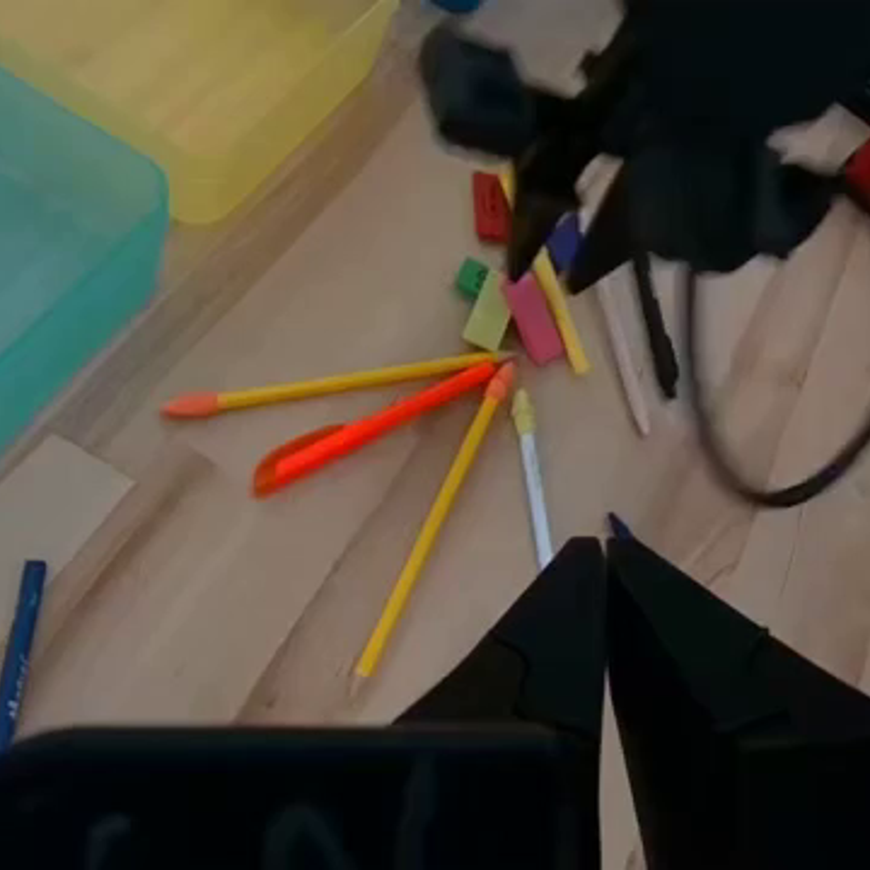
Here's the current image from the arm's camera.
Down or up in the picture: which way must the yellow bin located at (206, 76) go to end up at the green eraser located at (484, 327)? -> down
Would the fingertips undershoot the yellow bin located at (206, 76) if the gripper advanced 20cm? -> yes
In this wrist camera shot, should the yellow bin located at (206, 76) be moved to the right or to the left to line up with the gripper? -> right
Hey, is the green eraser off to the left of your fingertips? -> yes
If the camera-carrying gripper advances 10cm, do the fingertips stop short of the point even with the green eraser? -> yes
